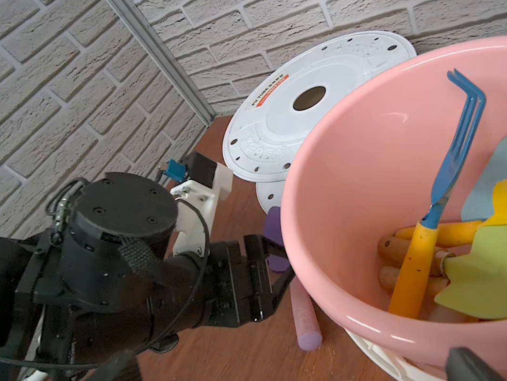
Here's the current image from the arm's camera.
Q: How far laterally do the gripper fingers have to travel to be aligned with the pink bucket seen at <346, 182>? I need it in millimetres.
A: Should be 45 mm right.
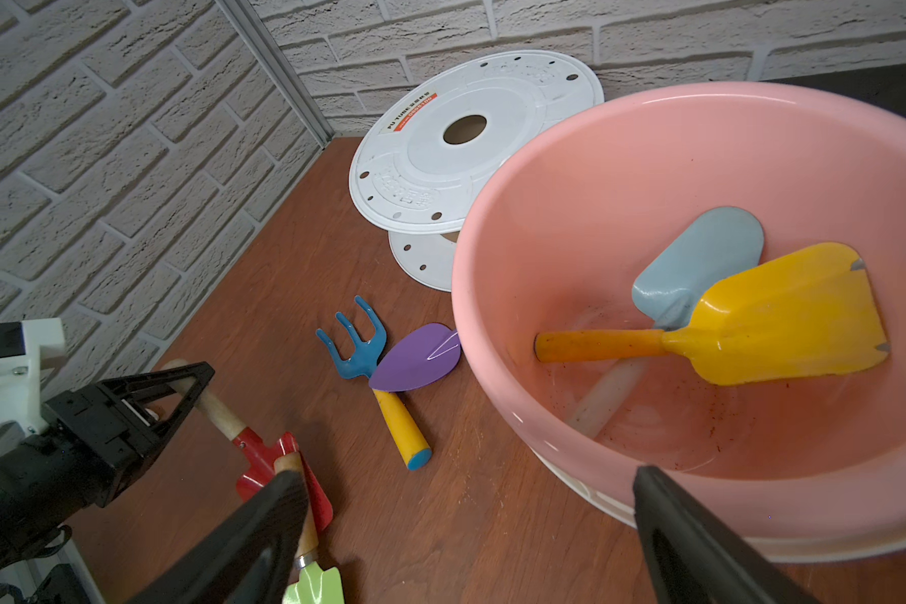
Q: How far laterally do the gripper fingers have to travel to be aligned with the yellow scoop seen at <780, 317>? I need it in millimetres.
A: Should be 167 mm right.
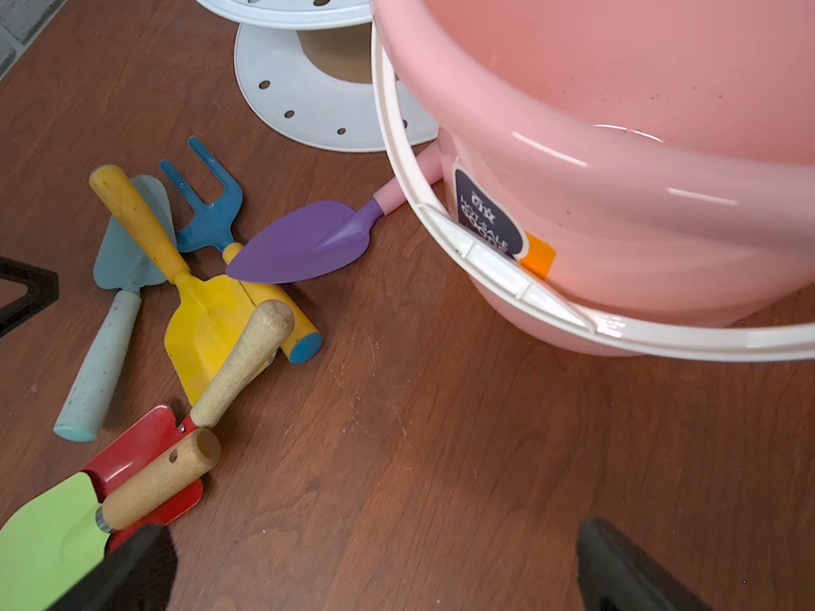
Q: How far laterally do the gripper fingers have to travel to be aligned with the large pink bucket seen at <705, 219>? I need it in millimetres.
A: Should be 65 mm right.
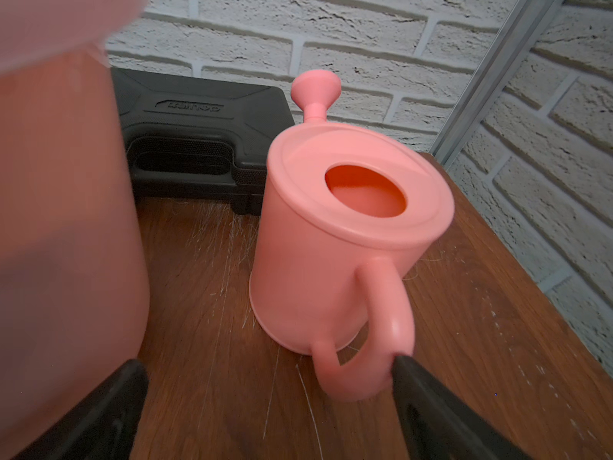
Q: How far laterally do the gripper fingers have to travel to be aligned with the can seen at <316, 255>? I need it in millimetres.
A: Should be 20 mm right.
